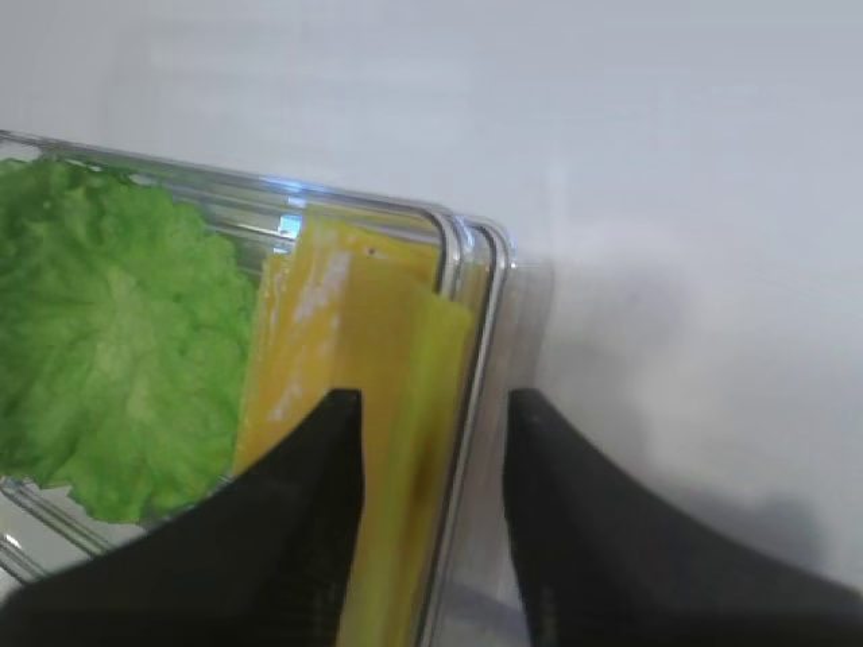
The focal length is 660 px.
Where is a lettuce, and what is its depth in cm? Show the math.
Location: (127, 302)
Endpoints: (127, 178), (127, 520)
Size in pixels = 520 - 178 = 342 px
Real size ≈ 12.1 cm
Depth = focal length · real size / size in pixels = 660 · 12.1 / 342 = 23.4 cm
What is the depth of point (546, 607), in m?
0.088
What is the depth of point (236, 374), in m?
0.218
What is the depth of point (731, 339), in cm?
16.9
